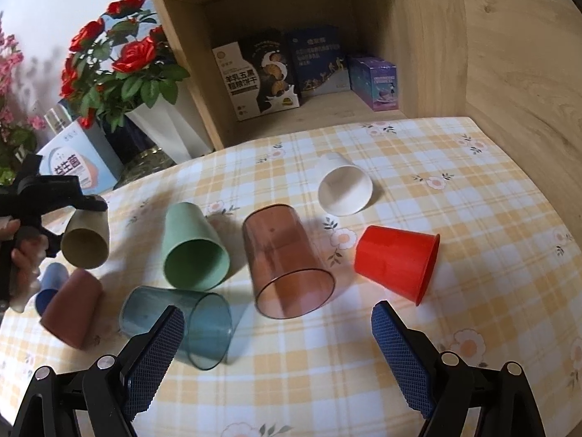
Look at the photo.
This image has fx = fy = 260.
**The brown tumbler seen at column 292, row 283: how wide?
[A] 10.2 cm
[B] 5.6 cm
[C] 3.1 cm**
B

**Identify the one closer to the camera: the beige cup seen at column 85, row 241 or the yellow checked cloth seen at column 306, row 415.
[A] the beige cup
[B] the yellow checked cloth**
B

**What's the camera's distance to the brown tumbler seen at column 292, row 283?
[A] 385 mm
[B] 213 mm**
B

